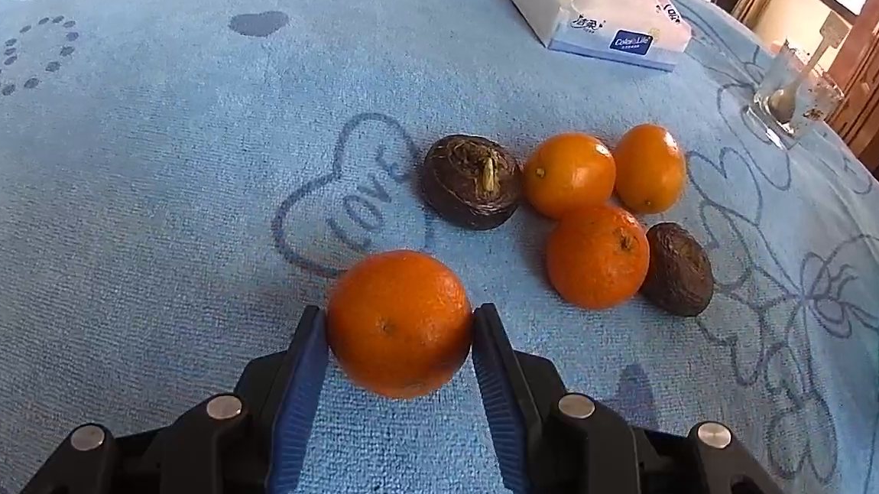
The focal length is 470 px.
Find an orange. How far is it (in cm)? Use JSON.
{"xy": [400, 323], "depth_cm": 10.8}
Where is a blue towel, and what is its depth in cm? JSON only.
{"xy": [136, 165], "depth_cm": 16.0}
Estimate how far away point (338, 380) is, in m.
0.13
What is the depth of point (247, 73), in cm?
20.5
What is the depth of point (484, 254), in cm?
17.1
